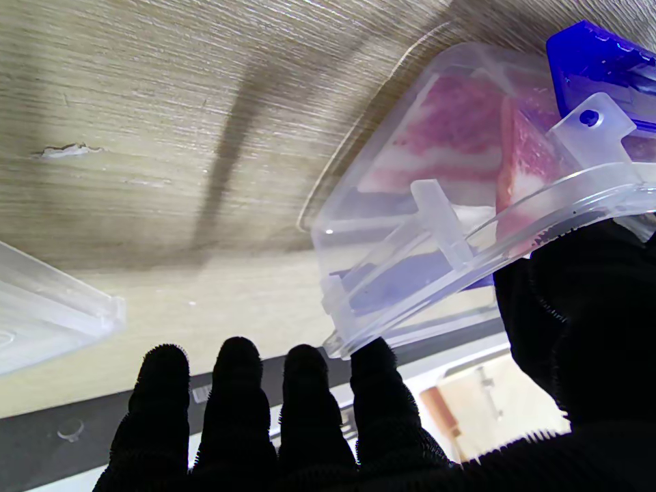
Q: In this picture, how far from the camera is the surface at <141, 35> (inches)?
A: 3 in
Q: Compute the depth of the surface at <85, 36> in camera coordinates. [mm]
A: 82 mm
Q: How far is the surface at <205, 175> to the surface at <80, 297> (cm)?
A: 10 cm
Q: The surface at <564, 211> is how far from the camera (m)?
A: 0.07 m
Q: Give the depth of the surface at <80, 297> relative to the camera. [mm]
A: 178 mm
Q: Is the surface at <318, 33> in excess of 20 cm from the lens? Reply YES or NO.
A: NO
